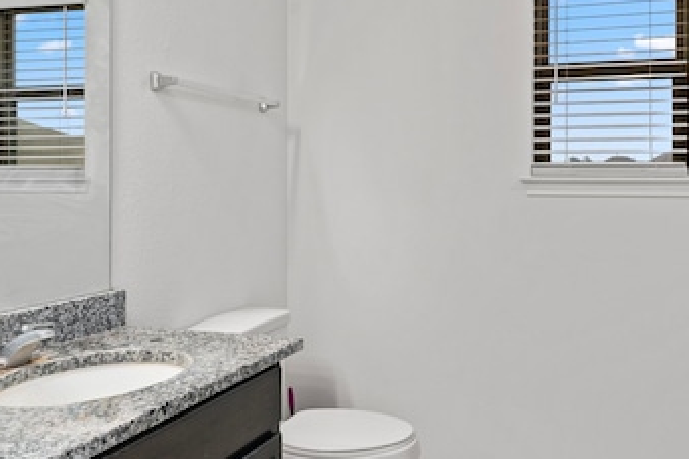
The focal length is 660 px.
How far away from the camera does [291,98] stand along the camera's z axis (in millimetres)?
2904

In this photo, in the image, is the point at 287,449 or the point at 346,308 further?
the point at 346,308

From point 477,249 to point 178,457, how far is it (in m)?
1.51

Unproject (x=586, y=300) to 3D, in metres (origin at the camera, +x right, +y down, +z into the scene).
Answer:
(0.93, 0.27, 2.45)

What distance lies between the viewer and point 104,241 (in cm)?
203

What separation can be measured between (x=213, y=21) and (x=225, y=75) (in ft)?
0.65

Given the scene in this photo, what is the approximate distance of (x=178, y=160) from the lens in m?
2.31

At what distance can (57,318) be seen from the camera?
1.87m

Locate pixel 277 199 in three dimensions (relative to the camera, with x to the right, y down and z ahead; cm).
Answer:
(-27, -13, 289)

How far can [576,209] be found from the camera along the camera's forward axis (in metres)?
2.45

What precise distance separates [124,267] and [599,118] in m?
1.71

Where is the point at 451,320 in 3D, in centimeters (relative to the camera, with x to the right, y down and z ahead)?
(44, 37, 269)

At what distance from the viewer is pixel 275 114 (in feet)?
9.36

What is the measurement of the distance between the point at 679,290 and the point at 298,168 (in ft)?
5.33

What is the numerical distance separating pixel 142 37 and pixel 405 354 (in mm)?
1546

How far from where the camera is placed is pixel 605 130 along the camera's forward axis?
239cm

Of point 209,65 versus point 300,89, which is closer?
point 209,65

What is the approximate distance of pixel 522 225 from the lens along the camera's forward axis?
254 cm

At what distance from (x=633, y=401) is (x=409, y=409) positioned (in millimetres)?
904

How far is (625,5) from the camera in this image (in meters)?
2.33

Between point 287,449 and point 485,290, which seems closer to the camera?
point 287,449
